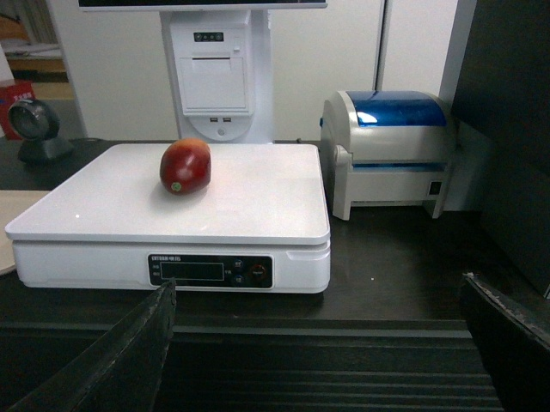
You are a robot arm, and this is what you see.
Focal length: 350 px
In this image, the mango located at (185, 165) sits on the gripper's left.
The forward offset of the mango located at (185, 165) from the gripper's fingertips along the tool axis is 29.7 cm.
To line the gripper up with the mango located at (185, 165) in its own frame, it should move 12.4 cm left and 8.2 cm down.
